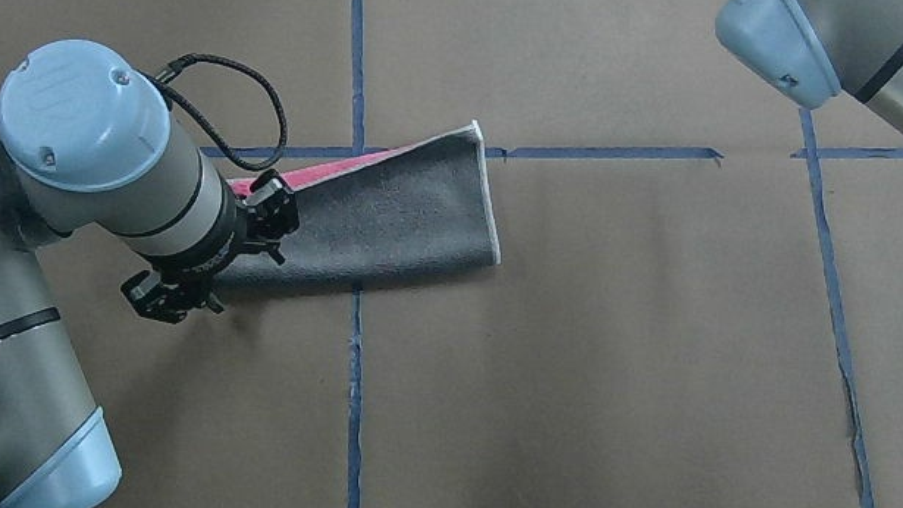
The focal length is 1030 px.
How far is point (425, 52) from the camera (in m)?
0.937
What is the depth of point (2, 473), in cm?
54.1
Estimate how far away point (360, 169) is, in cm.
87.4
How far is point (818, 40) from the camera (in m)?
0.512
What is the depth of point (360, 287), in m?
0.852
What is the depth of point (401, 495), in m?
0.791
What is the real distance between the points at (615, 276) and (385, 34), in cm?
30.5
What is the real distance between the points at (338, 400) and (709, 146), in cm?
39.4
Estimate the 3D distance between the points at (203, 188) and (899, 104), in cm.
38.2
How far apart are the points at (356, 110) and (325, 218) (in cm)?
11.1
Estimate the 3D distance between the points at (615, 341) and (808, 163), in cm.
24.3
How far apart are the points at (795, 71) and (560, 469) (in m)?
0.385
